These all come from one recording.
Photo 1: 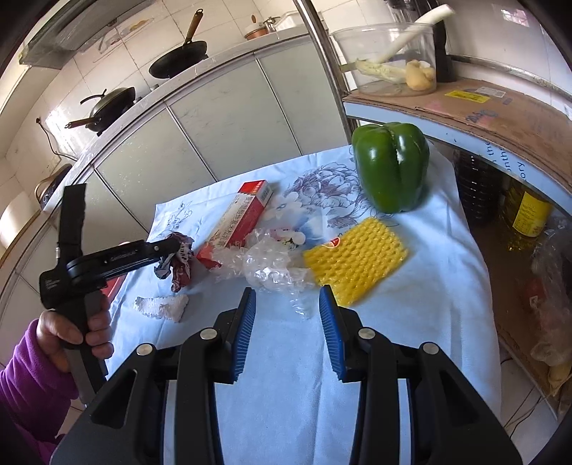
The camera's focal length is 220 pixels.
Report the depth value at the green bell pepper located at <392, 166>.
~165 mm
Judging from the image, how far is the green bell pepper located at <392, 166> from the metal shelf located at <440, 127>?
~202 mm
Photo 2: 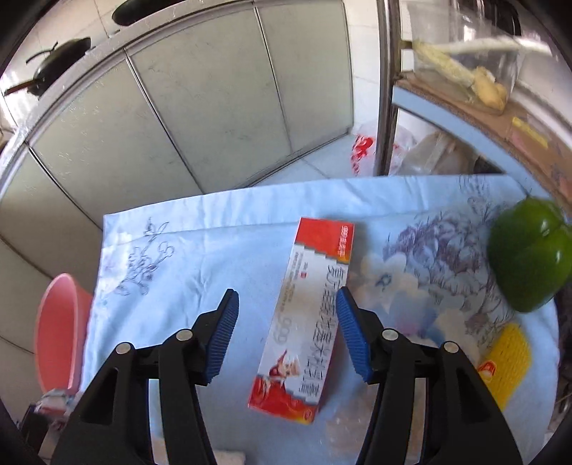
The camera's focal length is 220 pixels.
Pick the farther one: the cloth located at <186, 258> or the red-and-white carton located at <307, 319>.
the cloth
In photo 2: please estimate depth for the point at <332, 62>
~653 mm
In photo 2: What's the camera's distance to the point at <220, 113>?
~604 mm
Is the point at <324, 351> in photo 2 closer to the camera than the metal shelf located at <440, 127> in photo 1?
yep
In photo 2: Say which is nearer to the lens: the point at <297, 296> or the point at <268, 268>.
the point at <297, 296>
